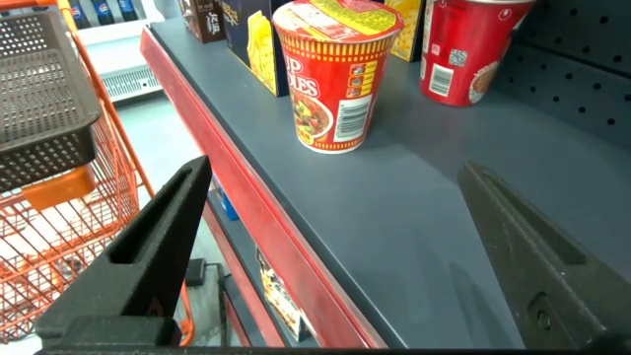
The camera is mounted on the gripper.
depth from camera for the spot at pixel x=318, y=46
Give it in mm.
Around 222 millimeters

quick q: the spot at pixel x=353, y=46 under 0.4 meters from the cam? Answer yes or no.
Yes

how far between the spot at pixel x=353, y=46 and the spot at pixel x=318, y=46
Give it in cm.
Around 2.4 centimeters

